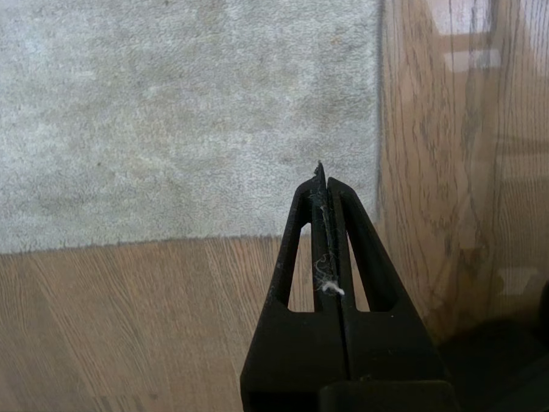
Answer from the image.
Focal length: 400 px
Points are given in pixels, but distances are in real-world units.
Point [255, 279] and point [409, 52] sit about 338 millimetres from each other.
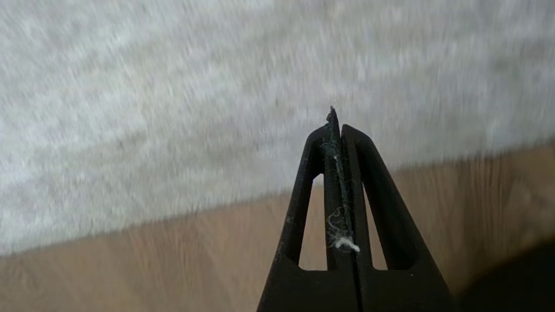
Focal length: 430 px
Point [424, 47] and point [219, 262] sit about 370 millimetres from each other.
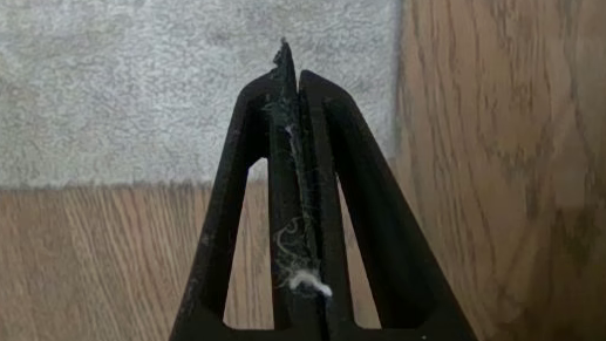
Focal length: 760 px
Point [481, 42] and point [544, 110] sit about 63 millimetres from each other.
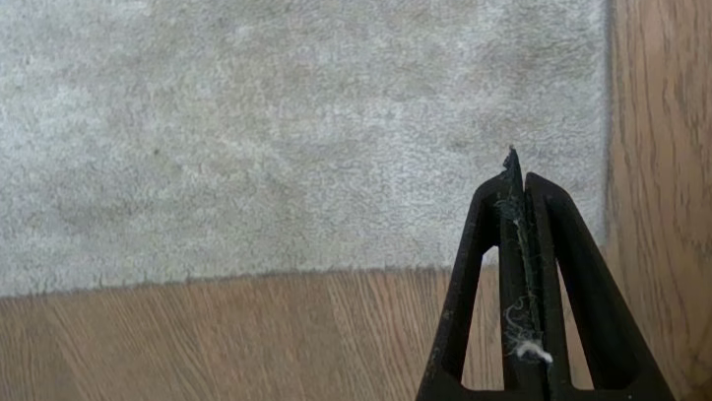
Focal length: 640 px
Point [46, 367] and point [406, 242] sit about 364 millimetres from each other.
